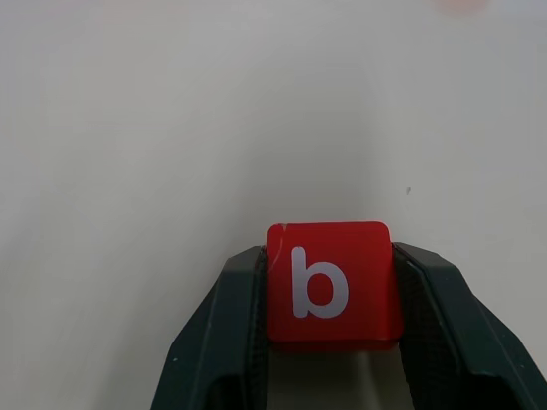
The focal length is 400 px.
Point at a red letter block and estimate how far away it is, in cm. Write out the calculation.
Pixel: (332, 292)
Endpoints: (333, 223), (334, 350)
Size in the image = sqrt((334 - 333)**2 + (350 - 223)**2) = 127 px
Physical size ~ 2.9 cm
Depth = focal length * physical size / size in the image = 400 * 2.9 / 127 = 9.1 cm
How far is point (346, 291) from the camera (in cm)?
8.6
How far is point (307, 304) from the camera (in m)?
0.085
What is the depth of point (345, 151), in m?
0.131
